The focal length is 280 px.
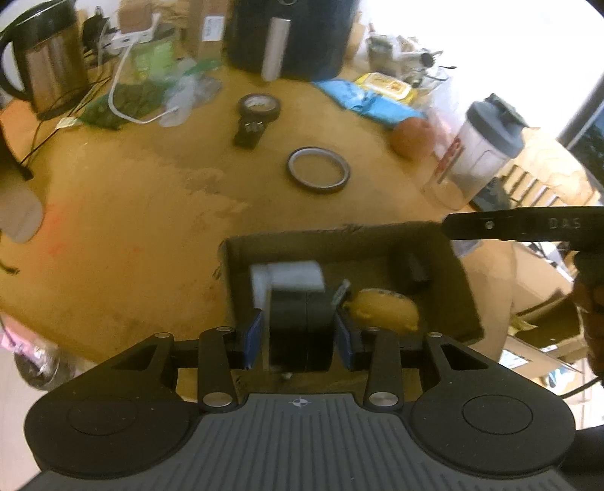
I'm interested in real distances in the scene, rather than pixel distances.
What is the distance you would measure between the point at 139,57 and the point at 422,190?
0.58m

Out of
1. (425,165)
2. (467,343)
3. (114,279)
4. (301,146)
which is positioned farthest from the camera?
(425,165)

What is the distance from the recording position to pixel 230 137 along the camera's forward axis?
0.39 m

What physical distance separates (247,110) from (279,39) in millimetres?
148

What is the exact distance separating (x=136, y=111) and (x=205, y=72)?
0.18 meters

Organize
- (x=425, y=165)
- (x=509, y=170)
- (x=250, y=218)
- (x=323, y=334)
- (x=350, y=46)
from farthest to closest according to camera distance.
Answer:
1. (x=350, y=46)
2. (x=509, y=170)
3. (x=425, y=165)
4. (x=250, y=218)
5. (x=323, y=334)

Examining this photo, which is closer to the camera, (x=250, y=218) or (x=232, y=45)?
(x=250, y=218)

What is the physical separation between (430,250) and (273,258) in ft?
0.58

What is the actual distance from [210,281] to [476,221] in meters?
0.25

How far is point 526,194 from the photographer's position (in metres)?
0.55

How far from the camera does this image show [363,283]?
30.7 cm

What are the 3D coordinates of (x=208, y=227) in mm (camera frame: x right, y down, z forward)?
(-105, -29, 311)

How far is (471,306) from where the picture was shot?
0.24 meters

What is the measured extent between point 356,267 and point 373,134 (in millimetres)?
282

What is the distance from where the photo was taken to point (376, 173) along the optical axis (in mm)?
409

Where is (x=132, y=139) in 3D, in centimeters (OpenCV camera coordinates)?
(-26.3, -17.7, 35.8)

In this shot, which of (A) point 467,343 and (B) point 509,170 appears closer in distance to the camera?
(A) point 467,343

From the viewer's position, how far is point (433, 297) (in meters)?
0.29

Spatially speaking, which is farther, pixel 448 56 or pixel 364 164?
pixel 448 56

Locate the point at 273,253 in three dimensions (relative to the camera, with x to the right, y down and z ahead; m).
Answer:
(-0.025, 0.001, 0.258)

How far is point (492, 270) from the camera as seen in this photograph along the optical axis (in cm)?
36.7

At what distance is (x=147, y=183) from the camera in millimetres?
325

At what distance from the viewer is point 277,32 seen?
0.37m
